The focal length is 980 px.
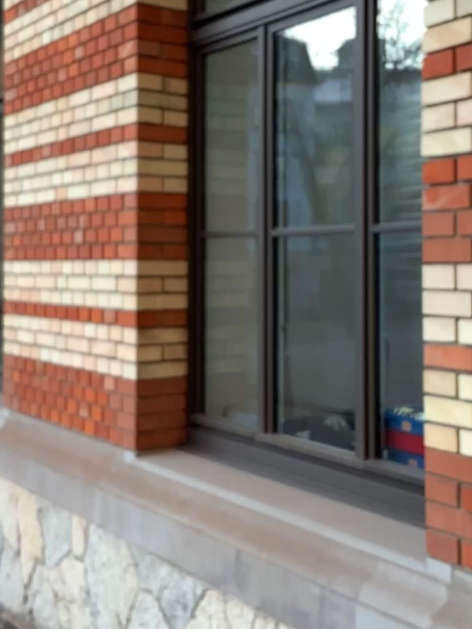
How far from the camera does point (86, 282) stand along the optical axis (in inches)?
176

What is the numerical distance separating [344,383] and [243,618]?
32.6 inches

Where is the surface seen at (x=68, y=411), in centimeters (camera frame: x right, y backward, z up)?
(-78, -467, -45)

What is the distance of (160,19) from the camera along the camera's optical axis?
4065mm

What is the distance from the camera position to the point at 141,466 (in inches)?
157

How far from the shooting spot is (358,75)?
3.18 meters

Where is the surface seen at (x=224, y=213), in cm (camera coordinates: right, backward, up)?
(-5, -434, 45)

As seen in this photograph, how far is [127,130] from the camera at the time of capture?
4.20 m

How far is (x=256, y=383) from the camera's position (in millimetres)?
4404

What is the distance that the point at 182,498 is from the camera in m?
3.63

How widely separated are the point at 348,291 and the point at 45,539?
210 cm

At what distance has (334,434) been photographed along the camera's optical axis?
3.52m

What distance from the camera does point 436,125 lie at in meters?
2.55

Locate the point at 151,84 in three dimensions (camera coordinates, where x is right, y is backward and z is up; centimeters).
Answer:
(-36, -410, 97)
